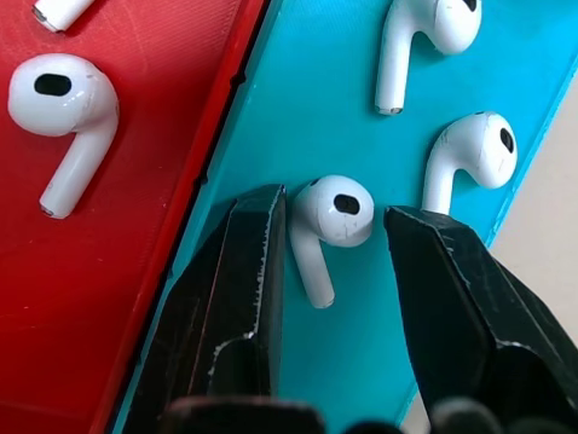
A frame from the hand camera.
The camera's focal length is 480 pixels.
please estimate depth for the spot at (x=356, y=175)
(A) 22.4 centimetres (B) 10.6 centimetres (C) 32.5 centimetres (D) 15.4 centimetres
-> B
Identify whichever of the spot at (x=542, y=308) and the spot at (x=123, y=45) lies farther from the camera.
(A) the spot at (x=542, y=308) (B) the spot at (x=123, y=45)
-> B
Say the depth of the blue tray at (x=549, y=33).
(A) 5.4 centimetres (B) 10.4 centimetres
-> B
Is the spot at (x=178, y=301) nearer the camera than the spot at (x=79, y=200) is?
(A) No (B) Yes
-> B
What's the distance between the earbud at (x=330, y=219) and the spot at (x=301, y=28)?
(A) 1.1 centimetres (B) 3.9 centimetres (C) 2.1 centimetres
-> B
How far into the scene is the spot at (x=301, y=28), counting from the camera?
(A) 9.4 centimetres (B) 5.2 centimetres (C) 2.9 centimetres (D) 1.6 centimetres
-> A
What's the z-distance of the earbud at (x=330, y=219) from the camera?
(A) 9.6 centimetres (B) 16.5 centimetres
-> A
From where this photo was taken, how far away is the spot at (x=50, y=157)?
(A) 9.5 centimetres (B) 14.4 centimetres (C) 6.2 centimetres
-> A
